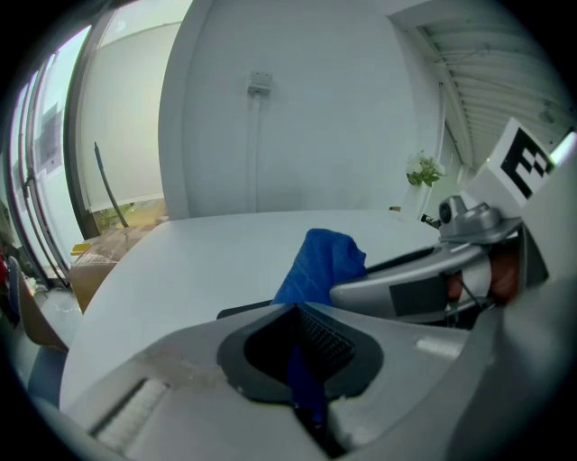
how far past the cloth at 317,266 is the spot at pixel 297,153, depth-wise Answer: 44.5cm
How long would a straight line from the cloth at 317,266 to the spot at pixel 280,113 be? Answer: 61.3cm
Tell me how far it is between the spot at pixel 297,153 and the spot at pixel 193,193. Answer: 46.3cm
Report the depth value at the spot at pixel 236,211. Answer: 55.6cm
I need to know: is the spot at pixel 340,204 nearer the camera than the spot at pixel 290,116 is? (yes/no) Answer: No
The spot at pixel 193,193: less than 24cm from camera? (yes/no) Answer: No
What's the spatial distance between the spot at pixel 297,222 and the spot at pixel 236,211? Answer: 29.8cm
